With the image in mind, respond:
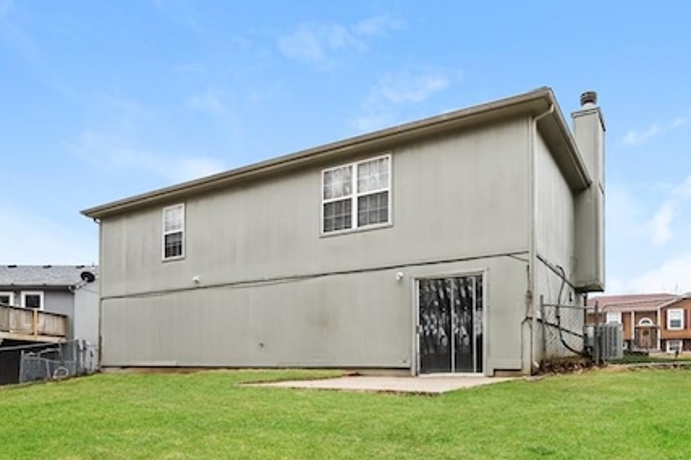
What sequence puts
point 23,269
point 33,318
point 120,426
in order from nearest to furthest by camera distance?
point 120,426 < point 33,318 < point 23,269

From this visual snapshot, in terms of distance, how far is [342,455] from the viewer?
3.85 metres

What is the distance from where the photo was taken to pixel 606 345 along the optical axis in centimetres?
1354

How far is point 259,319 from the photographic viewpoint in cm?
1328

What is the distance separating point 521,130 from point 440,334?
4.06 metres

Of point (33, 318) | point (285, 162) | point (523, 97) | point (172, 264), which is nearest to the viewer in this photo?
point (523, 97)

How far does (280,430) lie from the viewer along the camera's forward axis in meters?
4.78

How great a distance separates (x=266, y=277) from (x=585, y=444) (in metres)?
10.2

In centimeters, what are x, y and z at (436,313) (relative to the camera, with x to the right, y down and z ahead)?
(177, 163, 1043)

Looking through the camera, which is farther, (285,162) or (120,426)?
(285,162)

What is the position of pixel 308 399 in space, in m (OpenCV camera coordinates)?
(-0.45, 2.07, 6.55)

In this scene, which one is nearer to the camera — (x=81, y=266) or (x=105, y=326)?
(x=105, y=326)

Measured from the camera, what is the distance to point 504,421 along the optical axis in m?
4.66

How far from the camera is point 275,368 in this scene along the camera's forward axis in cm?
1268

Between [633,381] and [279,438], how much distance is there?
5.37 meters

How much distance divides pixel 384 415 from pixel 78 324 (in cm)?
2174

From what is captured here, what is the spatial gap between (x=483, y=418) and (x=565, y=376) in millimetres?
4374

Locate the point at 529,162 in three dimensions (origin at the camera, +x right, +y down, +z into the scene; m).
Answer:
(3.28, -1.18, 9.60)

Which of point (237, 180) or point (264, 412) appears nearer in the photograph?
point (264, 412)

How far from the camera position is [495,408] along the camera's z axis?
209 inches

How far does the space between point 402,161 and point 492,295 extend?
11.0 ft

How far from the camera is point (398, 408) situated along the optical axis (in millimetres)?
5593

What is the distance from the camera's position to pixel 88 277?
23655 millimetres
